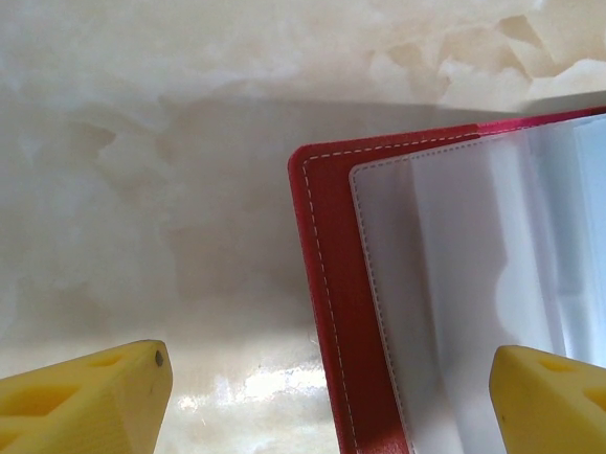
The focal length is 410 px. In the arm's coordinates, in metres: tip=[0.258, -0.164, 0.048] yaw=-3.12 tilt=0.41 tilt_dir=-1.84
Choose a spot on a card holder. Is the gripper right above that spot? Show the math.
Card holder: at (335, 304)
Spot straight below the gripper: (320, 325)
Offset right in the picture ≈ 0.004 m
Offset up in the picture ≈ 0.006 m
Picture right, in the arm's axes = (cos(yaw), sin(yaw)) = (cos(-3.12), sin(-3.12)) = (-1.000, -0.022)
Picture up, in the arm's axes = (-sin(yaw), cos(yaw)) = (0.022, -1.000)
Move = offset right · picture right + offset up · picture up = 0.004 · (-1.000, -0.022) + 0.006 · (0.022, -1.000) = (-0.004, -0.006) m
Target = tip + move = (0.258, -0.164) + (-0.004, -0.006) = (0.254, -0.170) m
Distance to move = √((-0.004)² + (-0.006)²) = 0.007 m
Lined up (within 0.02 m)? 0.007 < 0.02, so yes
